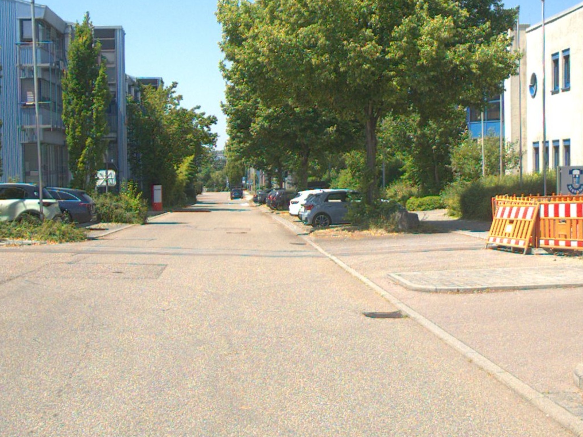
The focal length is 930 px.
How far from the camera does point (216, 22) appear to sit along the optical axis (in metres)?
31.5

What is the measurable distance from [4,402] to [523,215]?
15360 mm

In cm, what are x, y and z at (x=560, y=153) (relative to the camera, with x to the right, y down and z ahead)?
(1100, -252, 3767)

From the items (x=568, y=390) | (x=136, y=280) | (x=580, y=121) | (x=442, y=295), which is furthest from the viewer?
(x=580, y=121)

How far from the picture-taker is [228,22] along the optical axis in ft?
103

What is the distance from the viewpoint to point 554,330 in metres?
10.0

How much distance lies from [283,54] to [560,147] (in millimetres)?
14547

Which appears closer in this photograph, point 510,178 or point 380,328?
point 380,328

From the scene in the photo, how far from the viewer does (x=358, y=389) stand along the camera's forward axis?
741 cm

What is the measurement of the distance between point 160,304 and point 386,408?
258 inches

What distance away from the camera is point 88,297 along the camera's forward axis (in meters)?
13.5

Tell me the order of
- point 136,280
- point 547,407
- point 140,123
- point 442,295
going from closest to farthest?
point 547,407, point 442,295, point 136,280, point 140,123

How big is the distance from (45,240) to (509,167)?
919 inches

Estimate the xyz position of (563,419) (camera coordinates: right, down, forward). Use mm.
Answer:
(1856, 1307, 6329)

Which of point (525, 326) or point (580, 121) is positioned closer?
point (525, 326)

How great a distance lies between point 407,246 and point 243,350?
48.6ft

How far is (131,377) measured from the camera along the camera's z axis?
25.7ft

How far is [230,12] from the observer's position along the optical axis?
104ft

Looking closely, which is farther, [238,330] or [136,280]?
[136,280]

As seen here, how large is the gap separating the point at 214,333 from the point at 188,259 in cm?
1103

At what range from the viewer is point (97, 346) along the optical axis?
9383 millimetres

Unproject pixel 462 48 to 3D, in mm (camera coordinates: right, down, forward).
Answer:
(5271, -4999, 28387)

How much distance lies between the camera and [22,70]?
49411 mm
